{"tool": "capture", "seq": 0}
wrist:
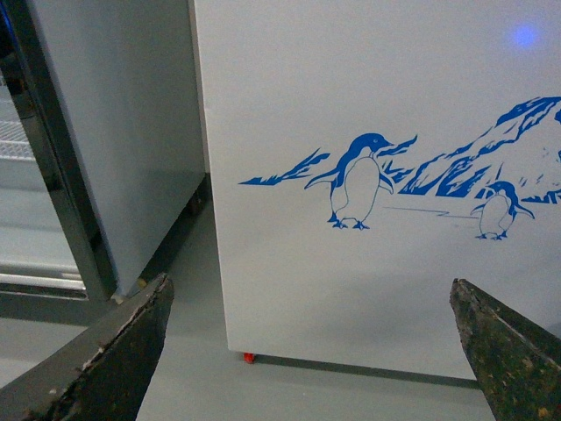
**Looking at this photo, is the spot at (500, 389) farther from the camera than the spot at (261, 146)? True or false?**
false

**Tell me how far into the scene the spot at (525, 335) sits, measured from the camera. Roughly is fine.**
I'd estimate 7 centimetres.

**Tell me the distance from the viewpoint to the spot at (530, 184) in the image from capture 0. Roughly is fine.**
Estimated at 38 centimetres.

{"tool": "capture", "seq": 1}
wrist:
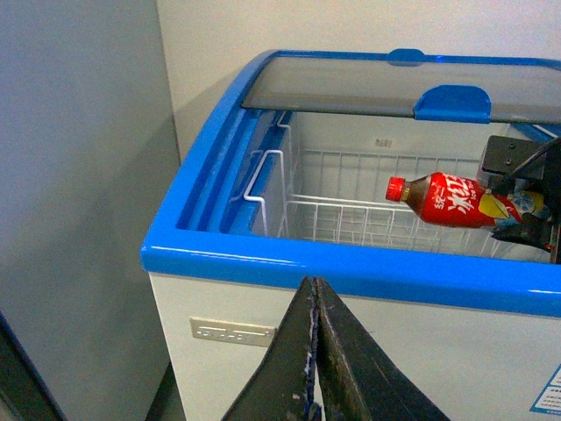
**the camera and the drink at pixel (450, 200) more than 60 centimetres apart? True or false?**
false

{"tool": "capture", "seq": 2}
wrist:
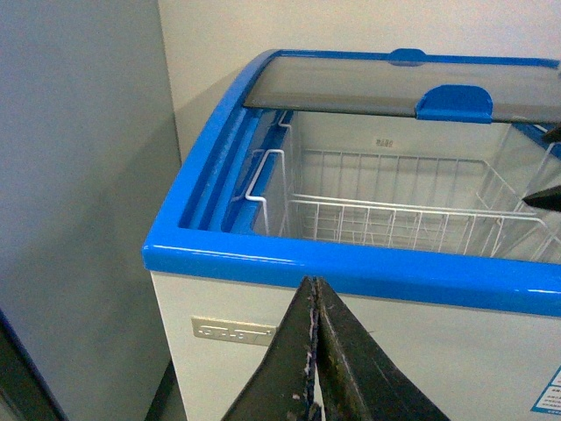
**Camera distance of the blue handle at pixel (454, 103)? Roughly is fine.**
Estimated at 38 centimetres.

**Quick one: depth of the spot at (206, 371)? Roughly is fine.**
32 centimetres from the camera.

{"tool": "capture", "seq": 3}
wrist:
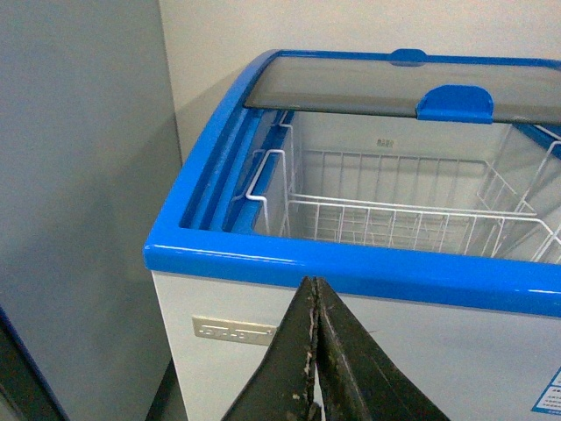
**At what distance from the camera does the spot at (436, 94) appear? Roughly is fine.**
Close to 38 centimetres.

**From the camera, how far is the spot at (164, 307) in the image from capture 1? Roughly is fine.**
Depth: 28 centimetres.

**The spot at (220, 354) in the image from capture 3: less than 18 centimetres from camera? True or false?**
false

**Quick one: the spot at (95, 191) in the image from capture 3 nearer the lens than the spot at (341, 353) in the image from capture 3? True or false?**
false

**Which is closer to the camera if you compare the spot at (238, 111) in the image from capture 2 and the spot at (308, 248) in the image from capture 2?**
Closer: the spot at (308, 248) in the image from capture 2

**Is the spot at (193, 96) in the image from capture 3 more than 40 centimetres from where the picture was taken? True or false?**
true

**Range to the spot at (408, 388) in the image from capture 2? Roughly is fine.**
The depth is 6 centimetres.

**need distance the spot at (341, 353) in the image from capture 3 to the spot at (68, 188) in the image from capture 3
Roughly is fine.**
I'd say 53 centimetres.

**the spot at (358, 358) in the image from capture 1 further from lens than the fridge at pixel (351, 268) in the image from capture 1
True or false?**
false

